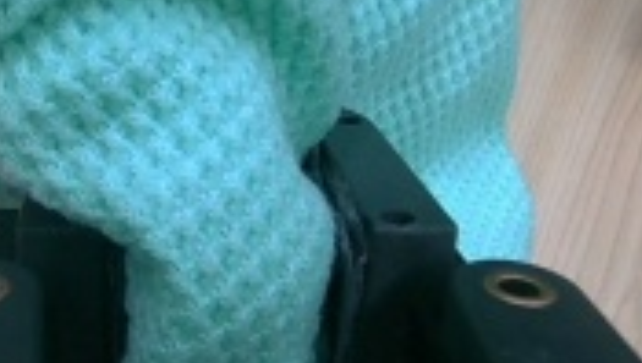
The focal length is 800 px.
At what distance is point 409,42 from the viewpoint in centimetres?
10.8

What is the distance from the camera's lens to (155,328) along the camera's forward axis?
0.250ft

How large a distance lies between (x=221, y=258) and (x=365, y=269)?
16 millimetres

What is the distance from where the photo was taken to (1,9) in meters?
0.067

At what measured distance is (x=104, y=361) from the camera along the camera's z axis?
0.081 meters

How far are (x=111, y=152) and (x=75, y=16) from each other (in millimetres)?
13

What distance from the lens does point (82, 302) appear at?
7.9 centimetres

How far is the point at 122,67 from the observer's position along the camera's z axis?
0.232 ft

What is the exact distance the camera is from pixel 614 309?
22.6 cm

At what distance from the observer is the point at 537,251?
0.746 ft

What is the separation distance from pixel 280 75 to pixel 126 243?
0.026 meters

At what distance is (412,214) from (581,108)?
18.3 centimetres

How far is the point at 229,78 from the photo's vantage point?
3.04 inches

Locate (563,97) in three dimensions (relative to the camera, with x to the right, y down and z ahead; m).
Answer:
(0.069, -0.025, 0.255)

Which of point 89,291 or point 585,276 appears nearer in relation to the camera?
point 89,291

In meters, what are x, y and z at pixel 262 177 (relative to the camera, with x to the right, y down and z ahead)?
(-0.006, 0.000, 0.079)

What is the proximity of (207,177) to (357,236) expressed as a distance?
0.74 inches

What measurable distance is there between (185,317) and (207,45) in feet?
0.086

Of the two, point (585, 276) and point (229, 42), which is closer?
point (229, 42)

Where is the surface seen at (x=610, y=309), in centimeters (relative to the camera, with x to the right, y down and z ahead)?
(7.2, 3.3, 22.5)
